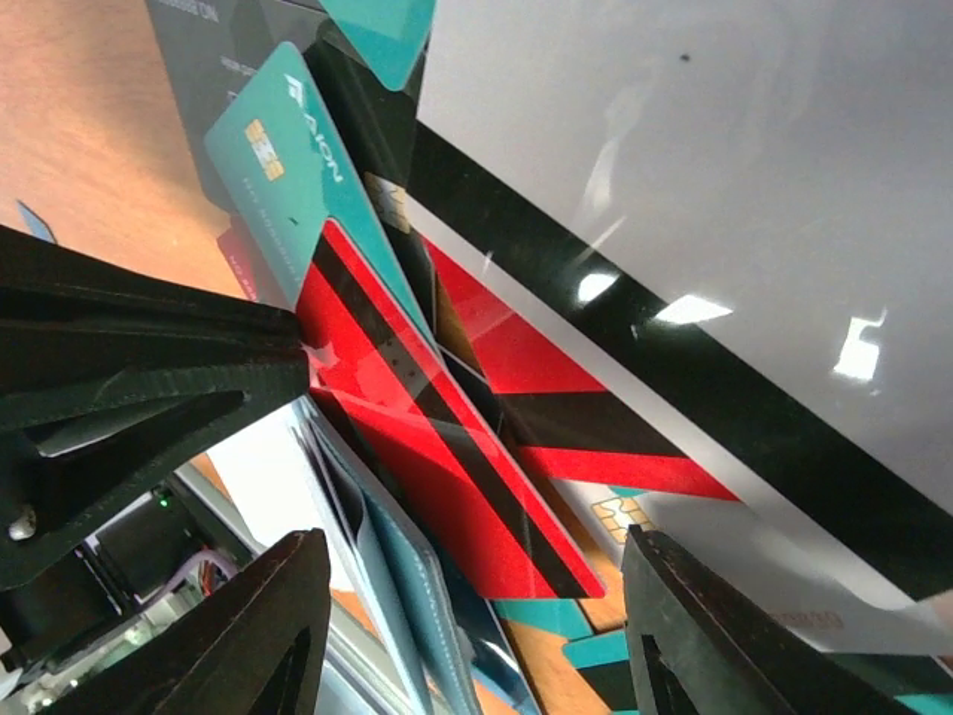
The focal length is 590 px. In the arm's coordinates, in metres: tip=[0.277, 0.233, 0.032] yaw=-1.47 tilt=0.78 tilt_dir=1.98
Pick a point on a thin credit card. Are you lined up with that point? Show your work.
Thin credit card: at (462, 480)
Where the gripper would land if lowered vertically: (539, 500)
Gap right in the image ≈ -0.019 m
Gap up in the image ≈ -0.011 m, ignoring height (the point only appears above the landing spot because of the viewpoint)
Image right, in the arm's axes = (cos(yaw), sin(yaw)) = (cos(-1.47), sin(-1.47)) = (0.101, -0.995)
Image up, in the arm's axes = (-sin(yaw), cos(yaw)) = (0.995, 0.101)
Move = gap right · image right + gap up · image up = -0.019 · (0.101, -0.995) + (-0.011) · (0.995, 0.101) = (-0.013, 0.018) m
Target = tip + move = (0.277, 0.233) + (-0.013, 0.018) = (0.264, 0.251) m
Length of the move = √((-0.013)² + 0.018²) = 0.022 m
Lined up (within 0.02 m)? 0.022 ≥ 0.02, so no
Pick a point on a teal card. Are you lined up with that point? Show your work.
Teal card: at (276, 148)
Where the gripper would land if lowered vertically: (539, 500)
Gap right in the image ≈ -0.066 m
Gap up in the image ≈ 0.048 m
Image right, in the arm's axes = (cos(yaw), sin(yaw)) = (cos(-1.47), sin(-1.47)) = (0.101, -0.995)
Image up, in the arm's axes = (-sin(yaw), cos(yaw)) = (0.995, 0.101)
Move = gap right · image right + gap up · image up = -0.066 · (0.101, -0.995) + 0.048 · (0.995, 0.101) = (0.041, 0.071) m
Target = tip + move = (0.277, 0.233) + (0.041, 0.071) = (0.318, 0.304) m
Length of the move = √(0.041² + 0.071²) = 0.082 m
Lined up (within 0.02 m)? 0.082 ≥ 0.02, so no
